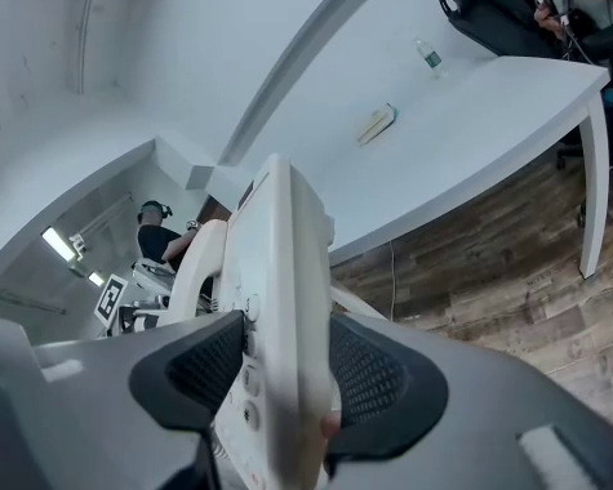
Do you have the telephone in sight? yes
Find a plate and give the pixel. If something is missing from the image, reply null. null
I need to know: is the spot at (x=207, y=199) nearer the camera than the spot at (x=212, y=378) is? no
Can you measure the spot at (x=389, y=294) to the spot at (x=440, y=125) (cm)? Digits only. 96.5
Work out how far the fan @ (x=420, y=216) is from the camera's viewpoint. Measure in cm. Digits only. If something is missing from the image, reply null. null
